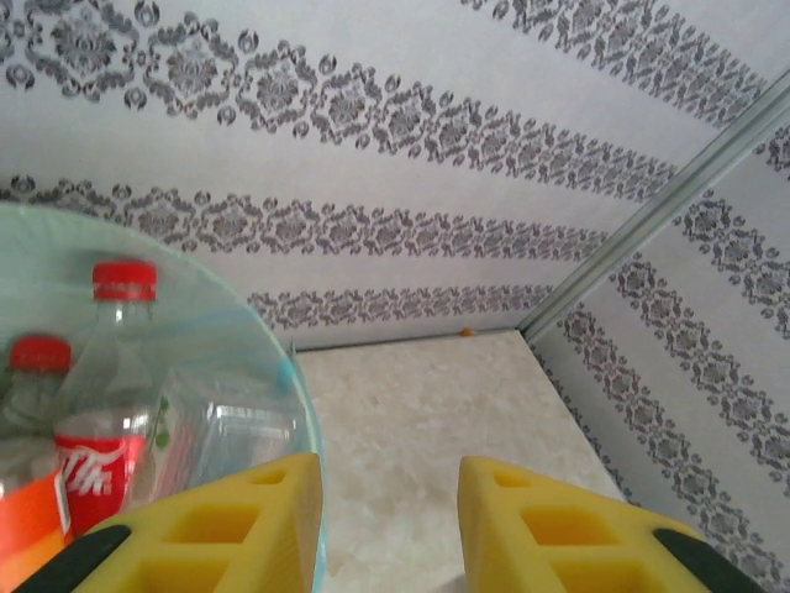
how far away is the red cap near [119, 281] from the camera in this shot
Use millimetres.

About 247 mm from the camera.

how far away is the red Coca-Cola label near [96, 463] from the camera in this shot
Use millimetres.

About 223 mm from the camera.

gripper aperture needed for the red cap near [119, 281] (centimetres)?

Close to 2.0 cm.

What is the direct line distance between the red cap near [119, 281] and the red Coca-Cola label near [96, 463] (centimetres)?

Around 8.9 cm.

